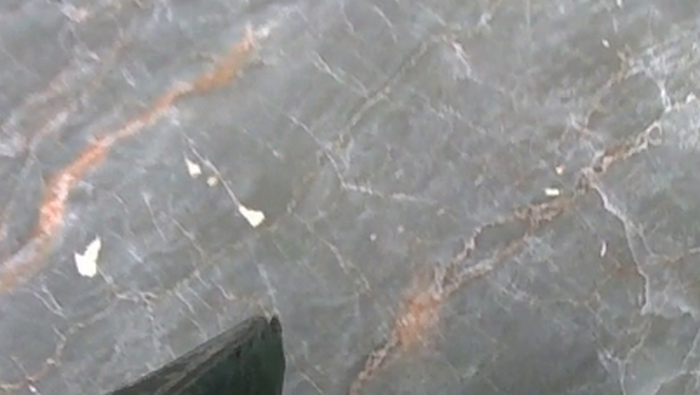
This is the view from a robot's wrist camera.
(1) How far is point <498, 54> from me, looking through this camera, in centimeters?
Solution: Around 22.6 cm.
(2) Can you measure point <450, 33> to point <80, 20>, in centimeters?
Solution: Around 11.8 cm.
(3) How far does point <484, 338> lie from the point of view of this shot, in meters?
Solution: Around 0.196 m.
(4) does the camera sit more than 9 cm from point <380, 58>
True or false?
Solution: True.
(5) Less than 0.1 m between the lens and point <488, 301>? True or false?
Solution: False.
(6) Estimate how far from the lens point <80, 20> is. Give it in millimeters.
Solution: Around 264 mm.
